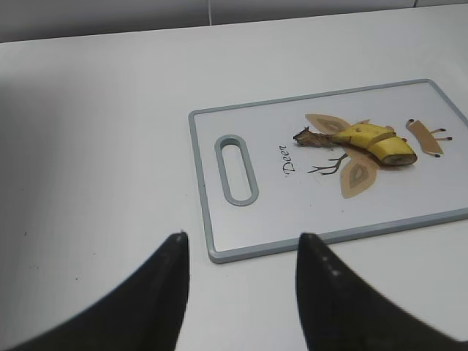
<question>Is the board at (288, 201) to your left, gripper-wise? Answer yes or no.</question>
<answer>No</answer>
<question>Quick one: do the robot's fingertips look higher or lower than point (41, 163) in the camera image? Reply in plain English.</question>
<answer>The robot's fingertips are lower in the camera image.</answer>
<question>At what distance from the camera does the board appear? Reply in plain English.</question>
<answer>The camera is separated from the board by 40.3 cm.</answer>
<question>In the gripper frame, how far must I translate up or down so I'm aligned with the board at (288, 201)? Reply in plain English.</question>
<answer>The gripper's vertical error to the board at (288, 201), expressed in its own frame, is 10.8 cm down.</answer>
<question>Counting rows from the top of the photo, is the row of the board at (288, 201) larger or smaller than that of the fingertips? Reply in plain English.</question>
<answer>The row number is smaller for the board at (288, 201).</answer>
